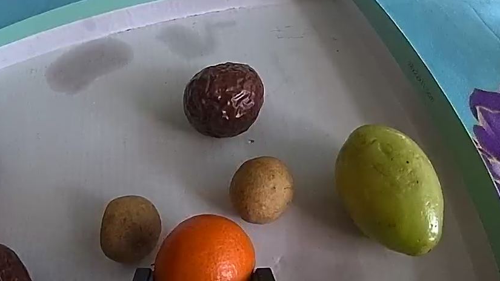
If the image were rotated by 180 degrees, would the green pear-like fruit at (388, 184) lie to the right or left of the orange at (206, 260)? left
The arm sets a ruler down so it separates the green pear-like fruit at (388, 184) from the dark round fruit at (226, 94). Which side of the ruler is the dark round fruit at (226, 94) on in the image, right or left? left
